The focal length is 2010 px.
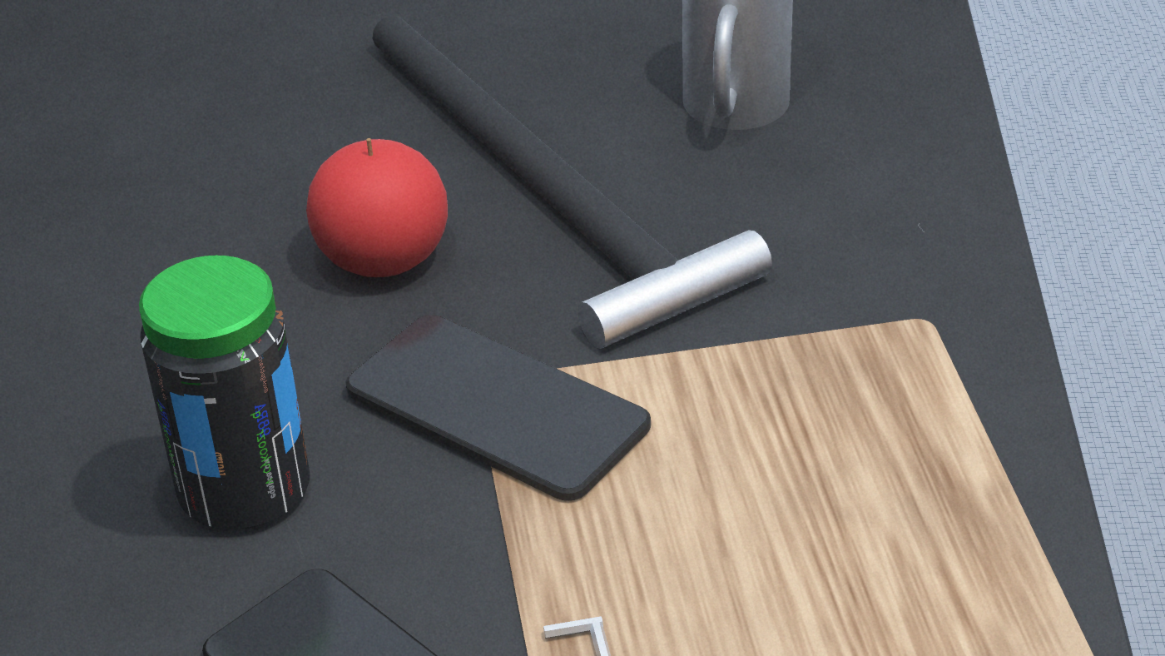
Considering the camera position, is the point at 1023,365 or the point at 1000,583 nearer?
the point at 1000,583

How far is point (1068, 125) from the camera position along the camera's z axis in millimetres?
2742

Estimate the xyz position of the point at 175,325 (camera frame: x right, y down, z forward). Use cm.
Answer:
(-18.4, -0.1, 90.7)

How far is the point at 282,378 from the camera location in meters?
0.94

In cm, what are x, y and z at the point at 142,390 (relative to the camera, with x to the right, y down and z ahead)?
(-23.3, 3.3, 106.7)

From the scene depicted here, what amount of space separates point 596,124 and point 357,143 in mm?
187

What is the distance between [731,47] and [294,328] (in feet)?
0.98

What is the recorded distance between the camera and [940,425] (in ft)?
3.34

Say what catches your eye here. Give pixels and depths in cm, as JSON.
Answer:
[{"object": "mug", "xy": [736, 61], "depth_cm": 120.3}]

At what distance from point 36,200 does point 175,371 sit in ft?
1.11

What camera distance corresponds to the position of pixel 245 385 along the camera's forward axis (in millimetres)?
923

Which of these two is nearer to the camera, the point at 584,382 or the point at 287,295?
the point at 584,382

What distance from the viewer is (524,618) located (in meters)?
0.93

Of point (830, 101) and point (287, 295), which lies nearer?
point (287, 295)

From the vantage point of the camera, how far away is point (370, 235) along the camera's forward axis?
1.09 m

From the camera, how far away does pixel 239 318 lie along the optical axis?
909 mm

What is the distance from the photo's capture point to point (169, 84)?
51.12 inches

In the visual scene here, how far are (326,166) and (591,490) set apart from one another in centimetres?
25.0
